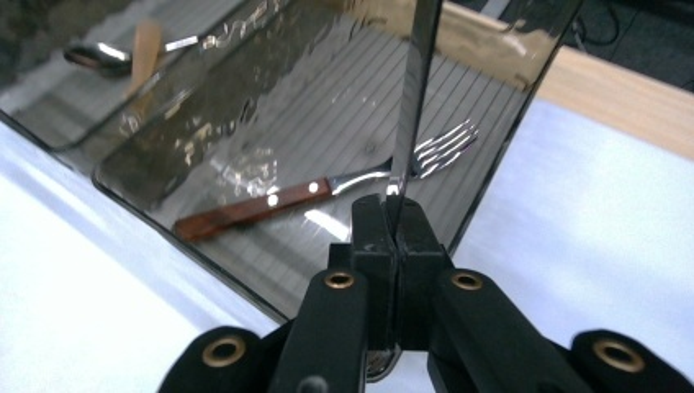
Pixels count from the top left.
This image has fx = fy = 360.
distance from camera to the fork at pixel (319,190) - 8.9 inches
est. distance the spot at (89,216) to the fork at pixel (319,190) - 6.1 inches
farther of the spot at (48,177) and the spot at (639,300) - the spot at (48,177)
the spot at (89,216) distance from lens - 9.2 inches
depth at the spot at (606,231) - 8.9 inches
camera-to-spot at (565,202) distance - 9.3 inches
